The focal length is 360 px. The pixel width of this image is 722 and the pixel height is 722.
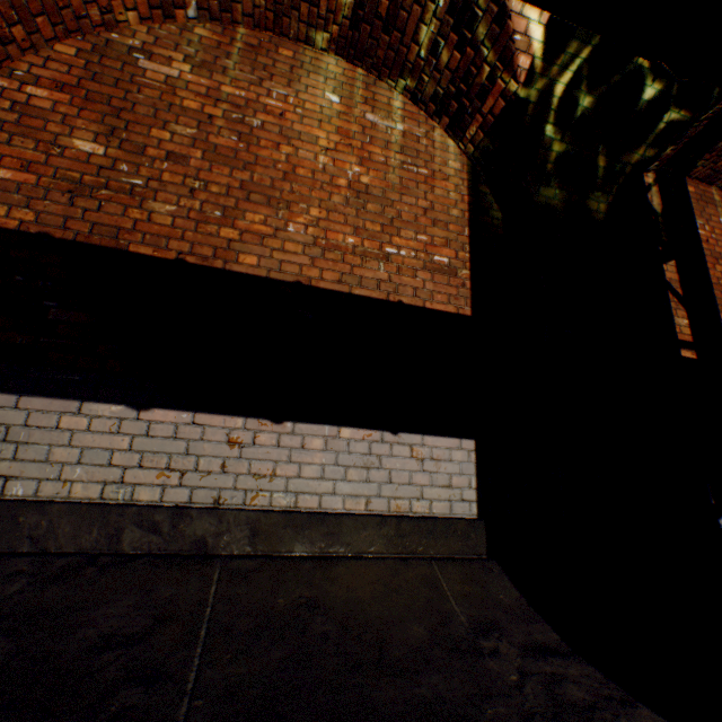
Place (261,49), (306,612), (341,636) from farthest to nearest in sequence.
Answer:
(261,49) > (306,612) > (341,636)

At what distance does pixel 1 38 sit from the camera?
2.47 m

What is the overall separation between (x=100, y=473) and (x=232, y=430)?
29.3 inches

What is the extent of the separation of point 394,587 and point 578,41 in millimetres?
4110

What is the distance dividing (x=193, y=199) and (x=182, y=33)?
1661 millimetres

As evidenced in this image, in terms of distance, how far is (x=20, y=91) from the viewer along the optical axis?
101 inches

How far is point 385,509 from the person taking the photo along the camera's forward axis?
2451 millimetres

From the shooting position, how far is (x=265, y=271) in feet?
8.83

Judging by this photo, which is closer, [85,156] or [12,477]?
[12,477]

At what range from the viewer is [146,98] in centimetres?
282

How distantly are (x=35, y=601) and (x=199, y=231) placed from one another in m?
2.27

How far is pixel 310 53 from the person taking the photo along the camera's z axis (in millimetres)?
3420

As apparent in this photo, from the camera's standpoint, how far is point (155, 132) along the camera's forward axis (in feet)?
9.05

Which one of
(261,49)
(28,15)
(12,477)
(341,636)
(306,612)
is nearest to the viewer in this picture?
(341,636)

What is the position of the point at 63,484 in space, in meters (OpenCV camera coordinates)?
(-1.66, 0.69, 2.02)

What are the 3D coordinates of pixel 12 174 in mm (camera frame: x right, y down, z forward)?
(-2312, -1240, 2398)

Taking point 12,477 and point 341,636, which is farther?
point 12,477

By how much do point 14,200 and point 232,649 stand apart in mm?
2961

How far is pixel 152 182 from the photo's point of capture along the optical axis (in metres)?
2.65

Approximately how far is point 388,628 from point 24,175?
354cm

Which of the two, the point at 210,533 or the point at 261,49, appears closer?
the point at 210,533

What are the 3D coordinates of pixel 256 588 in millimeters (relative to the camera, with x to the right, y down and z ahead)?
(-525, 1144, 1816)

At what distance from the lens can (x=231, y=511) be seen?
2.12 metres
